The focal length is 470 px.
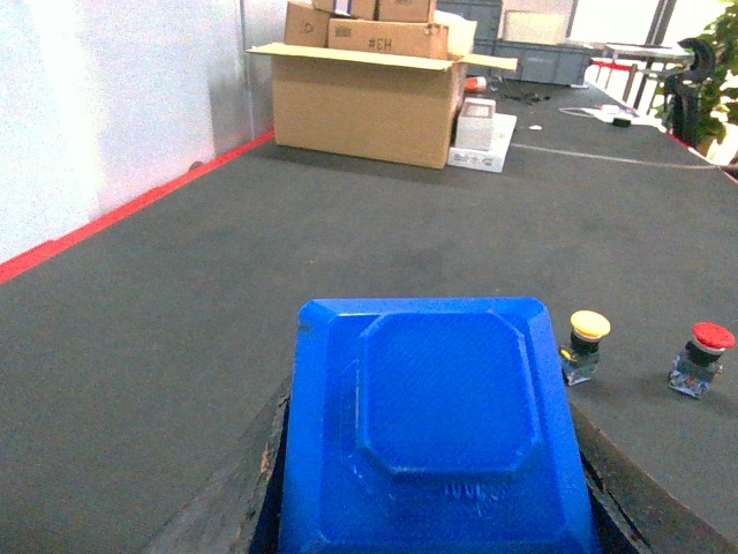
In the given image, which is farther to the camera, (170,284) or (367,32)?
(367,32)

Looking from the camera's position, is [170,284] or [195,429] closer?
[195,429]

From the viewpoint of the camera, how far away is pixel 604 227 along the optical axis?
3.086ft

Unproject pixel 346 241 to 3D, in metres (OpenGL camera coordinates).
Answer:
(-0.059, 0.081, -0.811)

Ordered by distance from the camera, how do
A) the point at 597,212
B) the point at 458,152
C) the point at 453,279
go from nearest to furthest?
the point at 453,279, the point at 597,212, the point at 458,152

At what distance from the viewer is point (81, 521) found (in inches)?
14.39

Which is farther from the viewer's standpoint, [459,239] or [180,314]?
[459,239]

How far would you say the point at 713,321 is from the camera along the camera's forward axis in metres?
0.66

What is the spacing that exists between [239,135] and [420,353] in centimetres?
133.1

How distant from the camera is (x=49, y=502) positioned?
376 millimetres

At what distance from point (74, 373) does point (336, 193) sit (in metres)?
0.63

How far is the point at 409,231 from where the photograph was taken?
2.820 ft

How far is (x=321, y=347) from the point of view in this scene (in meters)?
0.07

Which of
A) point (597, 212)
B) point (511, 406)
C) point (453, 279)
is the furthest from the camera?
point (597, 212)

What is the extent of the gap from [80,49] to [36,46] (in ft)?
0.26

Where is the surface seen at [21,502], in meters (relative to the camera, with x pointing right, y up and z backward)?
(-0.290, -0.173, -0.375)

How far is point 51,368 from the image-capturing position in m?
0.50

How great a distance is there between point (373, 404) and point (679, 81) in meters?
2.30

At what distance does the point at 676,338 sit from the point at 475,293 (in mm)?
268

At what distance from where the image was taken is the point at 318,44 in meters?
1.18

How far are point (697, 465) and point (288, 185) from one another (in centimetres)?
87.1

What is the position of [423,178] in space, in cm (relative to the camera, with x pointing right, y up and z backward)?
(10.5, 26.7, -112.9)

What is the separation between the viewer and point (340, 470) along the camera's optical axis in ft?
0.21
